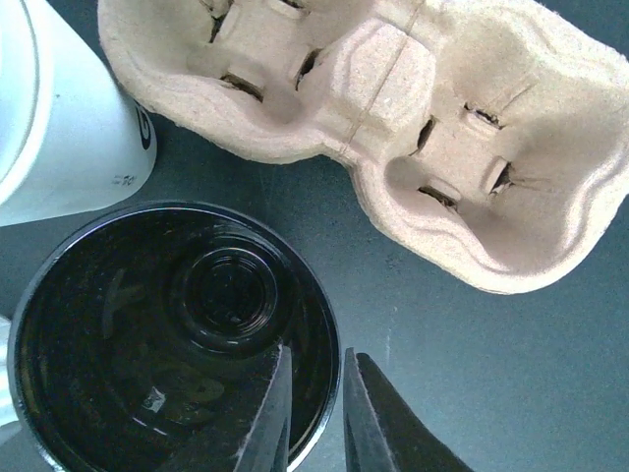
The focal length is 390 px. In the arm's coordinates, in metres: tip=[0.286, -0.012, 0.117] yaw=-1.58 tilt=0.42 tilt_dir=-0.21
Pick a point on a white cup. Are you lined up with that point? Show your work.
White cup: pixel (59, 118)
Spot straight below the gripper: (301, 293)
Gap right in the picture ≈ -0.066 m
Gap up in the picture ≈ 0.063 m
Picture right, in the arm's axes = (cos(yaw), sin(yaw)) = (cos(-1.58), sin(-1.58)) = (-0.009, -1.000)
Picture up, in the arm's axes = (-sin(yaw), cos(yaw)) = (1.000, -0.009)
Move = gap right × picture right + gap up × picture up = -0.066 × (-0.009, -1.000) + 0.063 × (1.000, -0.009) = (0.064, 0.065) m
Target = tip + move = (0.286, -0.012) + (0.064, 0.065) = (0.350, 0.053) m
Length of the move = √(0.064² + 0.065²) = 0.091 m
Lined up (within 0.02 m)? 0.091 ≥ 0.02, so no
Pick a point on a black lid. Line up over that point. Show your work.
Black lid: pixel (167, 335)
Spot straight below the gripper: (301, 293)
Gap right in the picture ≈ -0.055 m
Gap up in the picture ≈ -0.007 m
Picture right, in the arm's axes = (cos(yaw), sin(yaw)) = (cos(-1.58), sin(-1.58)) = (-0.009, -1.000)
Picture up, in the arm's axes = (-sin(yaw), cos(yaw)) = (1.000, -0.009)
Move = gap right × picture right + gap up × picture up = -0.055 × (-0.009, -1.000) + (-0.007) × (1.000, -0.009) = (-0.007, 0.055) m
Target = tip + move = (0.286, -0.012) + (-0.007, 0.055) = (0.279, 0.043) m
Length of the move = √((-0.007)² + 0.055²) = 0.055 m
Lined up before moving (within 0.02 m)? 0.055 ≥ 0.02, so no
